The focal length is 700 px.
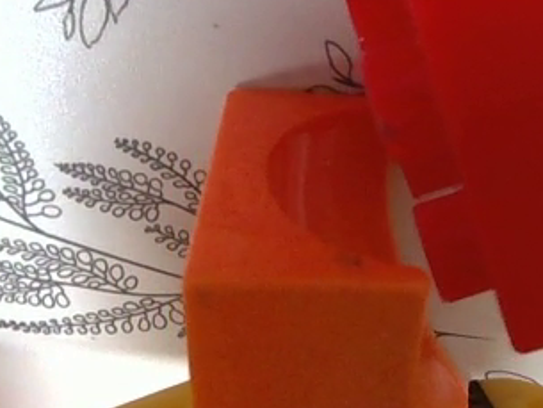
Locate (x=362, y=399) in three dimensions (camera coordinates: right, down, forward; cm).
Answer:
(0.8, 1.7, 6.1)

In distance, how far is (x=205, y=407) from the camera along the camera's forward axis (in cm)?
6.3

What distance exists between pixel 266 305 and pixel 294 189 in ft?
0.042

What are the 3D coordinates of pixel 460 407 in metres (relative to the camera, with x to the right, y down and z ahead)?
(0.027, 0.028, 0.098)

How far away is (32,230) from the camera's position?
9.2 cm

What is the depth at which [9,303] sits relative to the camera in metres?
0.099

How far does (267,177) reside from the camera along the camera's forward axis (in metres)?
0.067

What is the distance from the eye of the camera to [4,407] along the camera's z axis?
4.37 inches

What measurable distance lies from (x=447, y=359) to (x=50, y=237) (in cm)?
5.6

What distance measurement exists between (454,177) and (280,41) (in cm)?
3.0

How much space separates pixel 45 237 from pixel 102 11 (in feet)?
0.105

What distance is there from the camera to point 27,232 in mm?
92

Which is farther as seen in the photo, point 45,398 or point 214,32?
point 45,398

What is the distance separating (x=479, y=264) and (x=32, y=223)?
58 mm

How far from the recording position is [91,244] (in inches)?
3.65

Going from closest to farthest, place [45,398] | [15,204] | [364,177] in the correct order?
[364,177] < [15,204] < [45,398]

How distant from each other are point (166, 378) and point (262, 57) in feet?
0.176

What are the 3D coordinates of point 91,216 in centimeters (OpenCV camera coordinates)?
(-2.2, 0.1, 9.0)

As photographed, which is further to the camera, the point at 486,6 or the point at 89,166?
the point at 89,166

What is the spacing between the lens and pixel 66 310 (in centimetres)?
9.9

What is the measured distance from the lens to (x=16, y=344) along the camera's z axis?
103mm

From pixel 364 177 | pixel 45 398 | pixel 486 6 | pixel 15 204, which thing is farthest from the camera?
pixel 45 398
